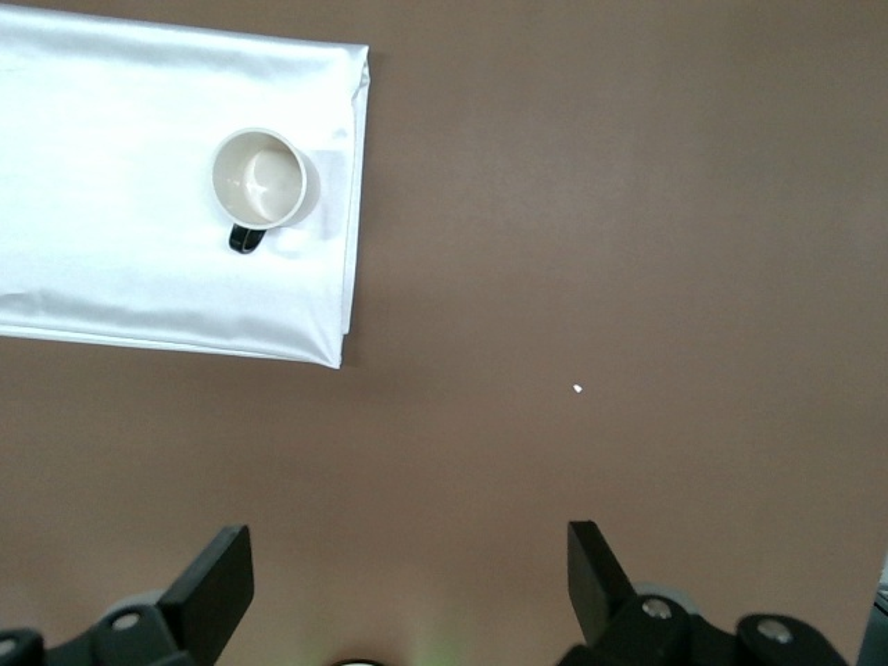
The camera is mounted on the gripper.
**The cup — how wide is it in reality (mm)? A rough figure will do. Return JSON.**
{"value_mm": 100}

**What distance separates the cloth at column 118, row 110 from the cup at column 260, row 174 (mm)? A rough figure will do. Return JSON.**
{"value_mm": 164}

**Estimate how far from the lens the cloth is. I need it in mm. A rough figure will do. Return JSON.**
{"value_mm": 575}

